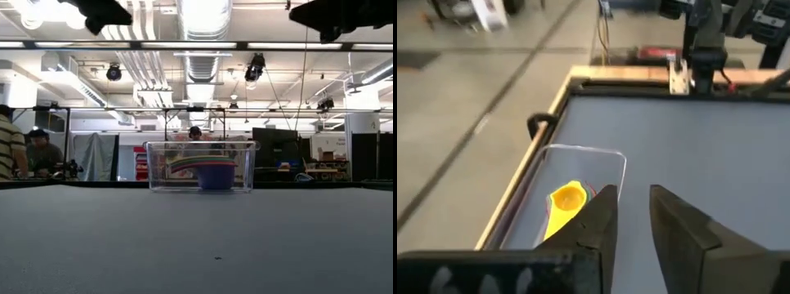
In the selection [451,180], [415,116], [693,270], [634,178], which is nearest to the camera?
[693,270]

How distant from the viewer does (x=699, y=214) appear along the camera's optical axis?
0.245 ft

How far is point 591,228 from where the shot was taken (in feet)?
0.225

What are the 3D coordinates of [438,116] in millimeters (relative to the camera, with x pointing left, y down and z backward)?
(1346, -268, -2385)

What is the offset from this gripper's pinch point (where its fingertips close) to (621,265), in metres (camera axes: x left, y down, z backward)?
(-0.028, 0.166, -0.304)

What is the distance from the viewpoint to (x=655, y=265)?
0.405m

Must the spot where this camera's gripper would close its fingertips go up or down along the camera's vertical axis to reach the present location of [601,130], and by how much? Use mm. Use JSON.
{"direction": "up", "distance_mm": 62}

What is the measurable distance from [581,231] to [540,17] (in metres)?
4.534

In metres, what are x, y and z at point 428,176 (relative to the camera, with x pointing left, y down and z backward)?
(1.125, 0.198, -1.863)

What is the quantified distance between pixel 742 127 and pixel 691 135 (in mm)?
128

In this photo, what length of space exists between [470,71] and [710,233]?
332.5cm

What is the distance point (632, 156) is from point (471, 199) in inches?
55.28

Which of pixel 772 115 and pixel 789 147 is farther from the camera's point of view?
pixel 772 115

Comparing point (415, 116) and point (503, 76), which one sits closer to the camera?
point (415, 116)

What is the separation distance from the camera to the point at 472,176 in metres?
1.811

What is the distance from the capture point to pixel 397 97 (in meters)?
2.693

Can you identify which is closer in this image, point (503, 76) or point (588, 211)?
point (588, 211)

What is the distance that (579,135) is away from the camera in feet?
2.136

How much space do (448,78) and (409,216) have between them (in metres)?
1.774

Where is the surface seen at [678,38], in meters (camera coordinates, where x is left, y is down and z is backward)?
(-0.994, -1.269, -3.045)

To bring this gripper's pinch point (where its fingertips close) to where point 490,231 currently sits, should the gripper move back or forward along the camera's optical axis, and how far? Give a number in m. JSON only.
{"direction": "forward", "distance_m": 0.352}

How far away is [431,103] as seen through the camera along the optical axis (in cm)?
255.7

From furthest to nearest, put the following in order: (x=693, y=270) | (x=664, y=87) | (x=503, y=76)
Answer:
(x=503, y=76), (x=664, y=87), (x=693, y=270)

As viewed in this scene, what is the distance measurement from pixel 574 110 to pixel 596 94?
8.4 cm

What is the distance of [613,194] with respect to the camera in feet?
0.310

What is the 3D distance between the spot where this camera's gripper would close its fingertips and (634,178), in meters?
0.435

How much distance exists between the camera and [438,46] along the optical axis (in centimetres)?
358.0
